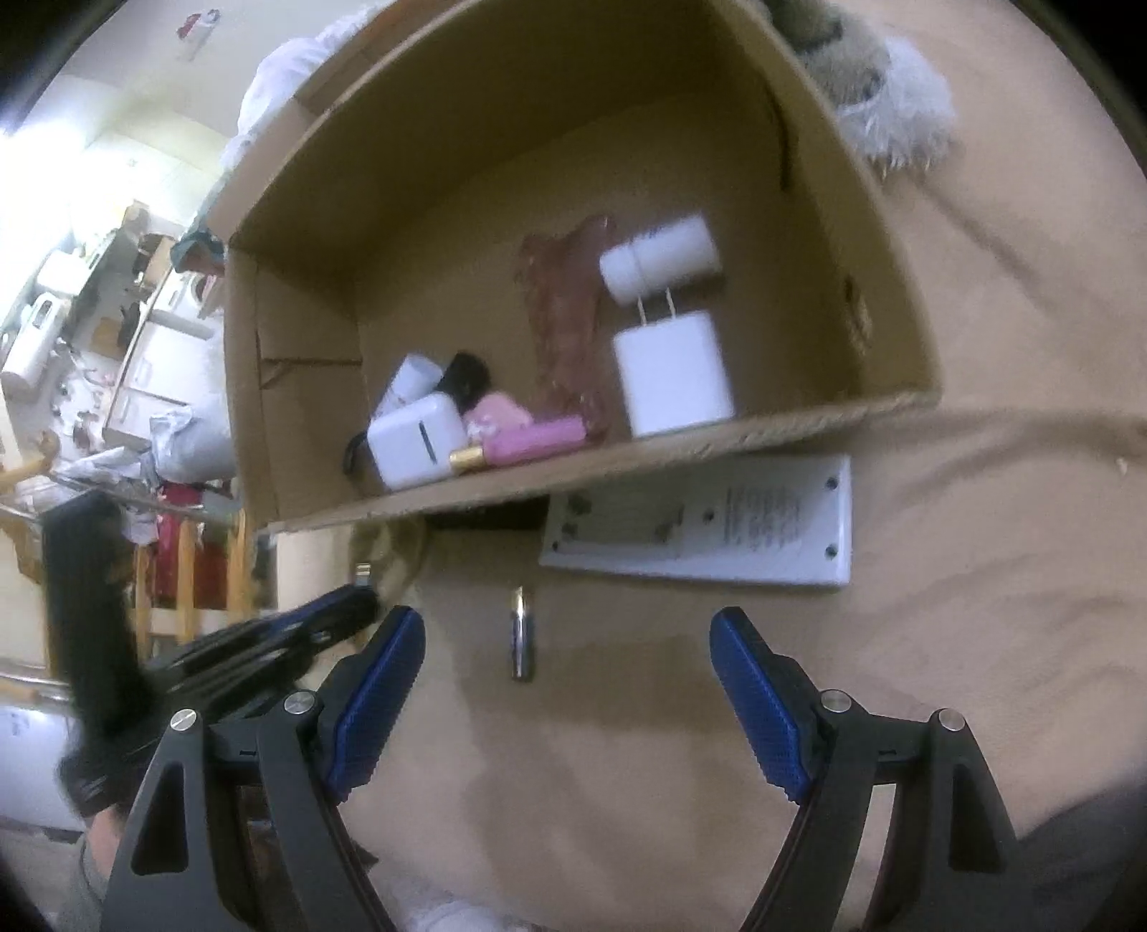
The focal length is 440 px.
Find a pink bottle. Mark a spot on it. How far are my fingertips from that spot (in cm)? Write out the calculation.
Where the fingertips would meet: pixel (574, 619), depth: about 12.9 cm
Pink bottle: pixel (539, 441), depth: about 18.2 cm
Forward = object depth - fingertip depth = 18.2 - 12.9 = 5.3 cm
Right of the fingertips: about -1.4 cm
Down from the fingertips: about -6.0 cm
Distance = sqrt(forward^2 + right^2 + down^2) = sqrt(5.3^2 + (-1.4)^2 + (-6.0)^2) = 8.1 cm
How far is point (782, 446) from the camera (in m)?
0.145
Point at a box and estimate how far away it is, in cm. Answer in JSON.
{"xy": [448, 186], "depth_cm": 20.3}
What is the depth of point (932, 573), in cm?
11.2
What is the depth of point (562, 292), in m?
0.192
